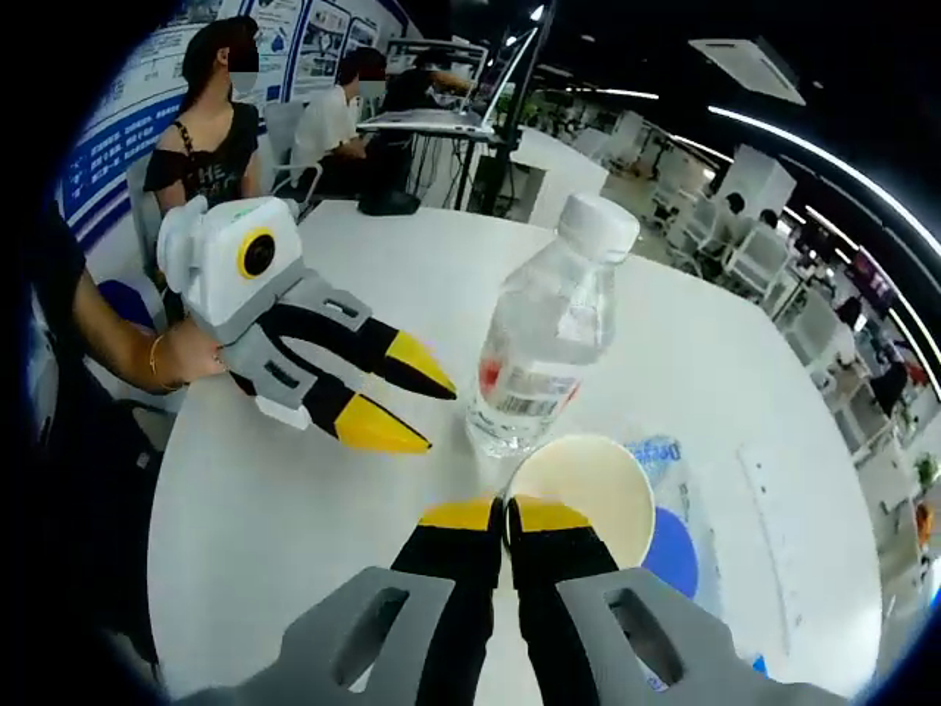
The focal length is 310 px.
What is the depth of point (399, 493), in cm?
18.7
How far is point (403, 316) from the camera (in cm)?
29.8
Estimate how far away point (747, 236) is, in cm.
190.2
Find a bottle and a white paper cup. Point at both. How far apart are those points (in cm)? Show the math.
Bottle: pixel (553, 315), depth ≈ 13.3 cm
White paper cup: pixel (582, 471), depth ≈ 13.8 cm
Offset across the image ≈ 7.4 cm
Depth offset = 13.8 - 13.3 = 0.5 cm
Total distance = √(offset across the image² + depth offset²) = √(7.4² + 0.5²) = 7.4 cm
